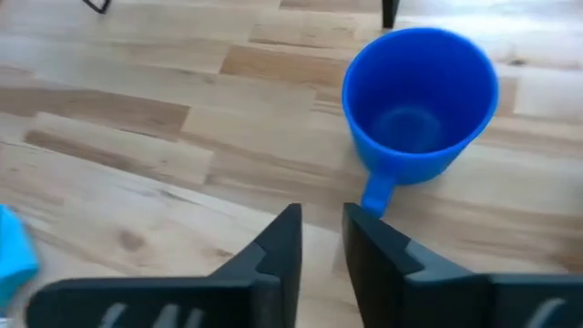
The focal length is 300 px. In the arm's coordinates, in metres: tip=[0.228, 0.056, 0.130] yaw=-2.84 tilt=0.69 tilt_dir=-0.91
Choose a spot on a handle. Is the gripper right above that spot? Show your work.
Handle: pixel (375, 193)
Going straight down, the gripper lands at: (361, 235)
Gap right in the image ≈ 0.015 m
Gap up in the image ≈ 0.022 m
Image right, in the arm's axes = (cos(yaw), sin(yaw)) = (cos(-2.84), sin(-2.84)) = (-0.955, -0.297)
Image up, in the arm's axes = (-sin(yaw), cos(yaw)) = (0.297, -0.955)
Move = gap right · image right + gap up · image up = 0.015 · (-0.955, -0.297) + 0.022 · (0.297, -0.955) = (-0.008, -0.025) m
Target = tip + move = (0.228, 0.056) + (-0.008, -0.025) = (0.220, 0.031) m
Length of the move = √((-0.008)² + (-0.025)²) = 0.026 m
Lined up (within 0.02 m)? 0.026 ≥ 0.02, so no
